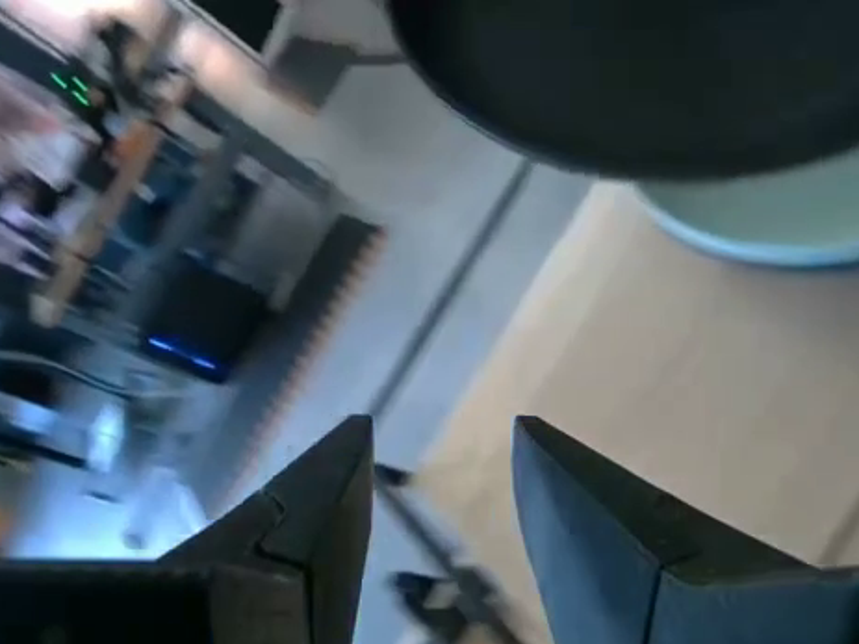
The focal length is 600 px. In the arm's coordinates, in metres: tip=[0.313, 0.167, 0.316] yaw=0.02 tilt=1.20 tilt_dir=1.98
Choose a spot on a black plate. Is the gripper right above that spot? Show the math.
Black plate: pixel (637, 90)
Where the gripper would land: (784, 627)
Gap right in the picture ≈ 0.048 m, after correcting for the viewing angle (in raw pixels, the point is left of the landing spot)
Gap up in the picture ≈ 0.131 m
Picture right, in the arm's axes = (cos(yaw), sin(yaw)) = (cos(0.02), sin(0.02)) = (1.000, 0.020)
Picture up, in the arm's axes = (-sin(yaw), cos(yaw)) = (-0.020, 1.000)
Move = gap right * picture right + gap up * picture up = 0.048 * (1.000, 0.020) + 0.131 * (-0.020, 1.000) = (0.045, 0.132) m
New position = tip + move = (0.313, 0.167) + (0.045, 0.132) = (0.358, 0.299) m
Distance to move = sqrt(0.045^2 + 0.132^2) = 0.139 m
Lined up (within 0.02 m)? 0.139 >= 0.02, so no
